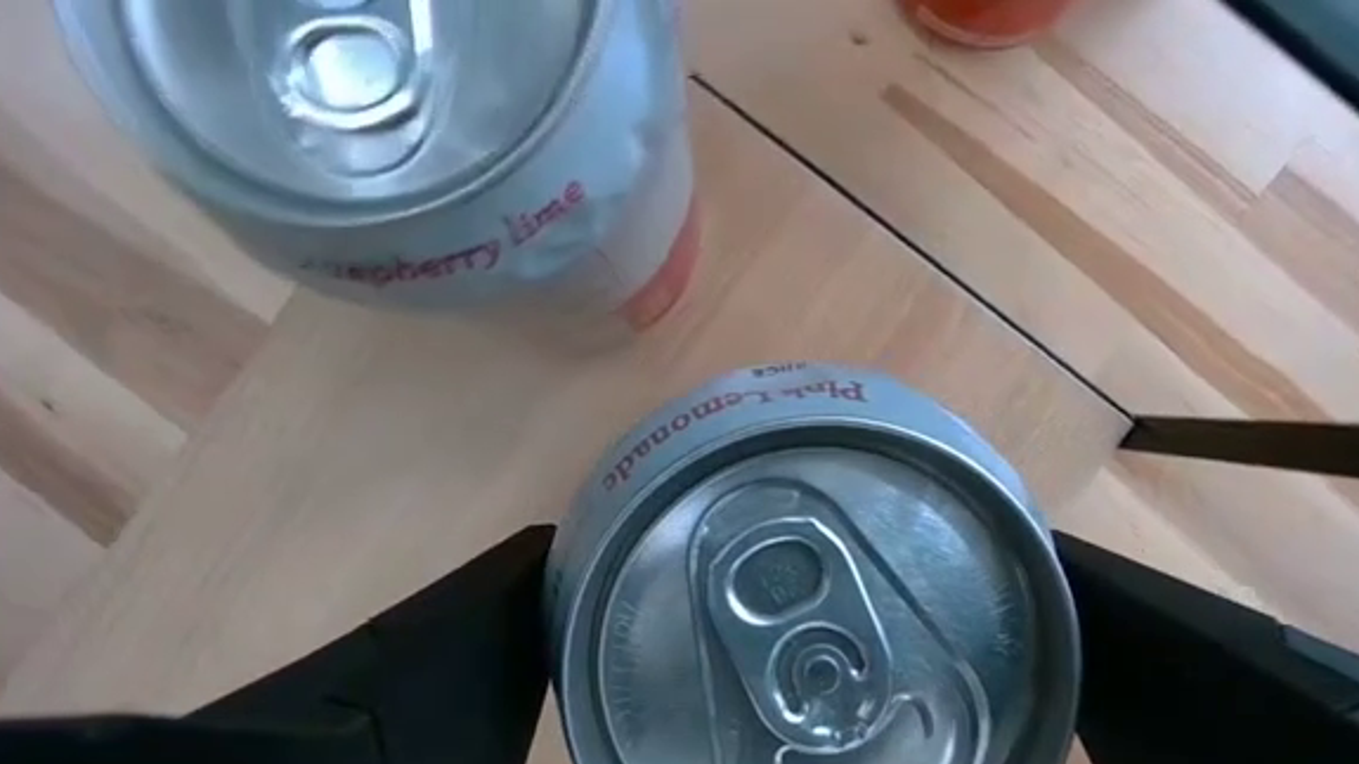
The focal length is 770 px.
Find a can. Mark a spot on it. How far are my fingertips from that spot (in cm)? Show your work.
Where the fingertips would meet: pixel (814, 556), depth ≈ 10.9 cm
Can: pixel (811, 618), depth ≈ 8.3 cm
Ahead = object depth - fingertip depth = 8.3 - 10.9 = -2.6 cm
Right of the fingertips ≈ -0.3 cm
Down from the fingertips ≈ 0.2 cm
Distance = √(ahead² + right² + down²) = √((-2.6)² + (-0.3)² + 0.2²) = 2.6 cm
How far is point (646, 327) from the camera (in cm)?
19.5
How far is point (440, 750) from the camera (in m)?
0.069
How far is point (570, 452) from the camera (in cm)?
19.9
